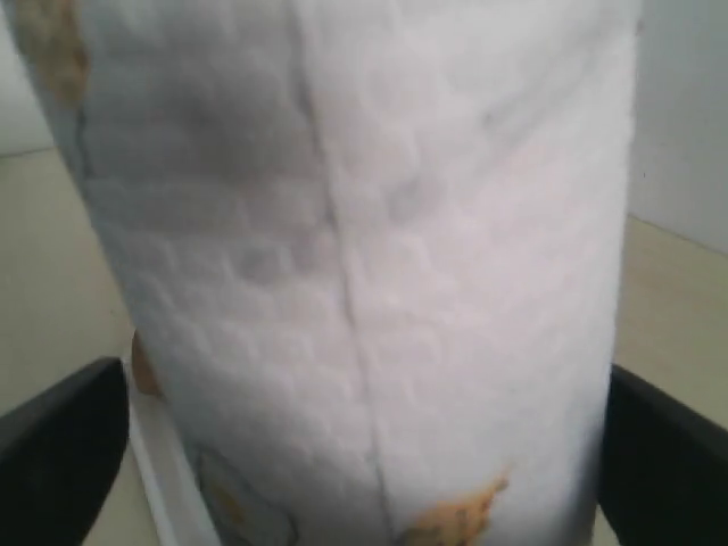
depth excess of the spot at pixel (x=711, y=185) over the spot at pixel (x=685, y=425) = 45 cm
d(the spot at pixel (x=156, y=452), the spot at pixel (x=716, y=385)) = 37 cm
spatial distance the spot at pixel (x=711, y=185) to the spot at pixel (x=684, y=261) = 8 cm
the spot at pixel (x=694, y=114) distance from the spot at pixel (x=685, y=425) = 53 cm
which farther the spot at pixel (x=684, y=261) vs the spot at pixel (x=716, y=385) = the spot at pixel (x=684, y=261)
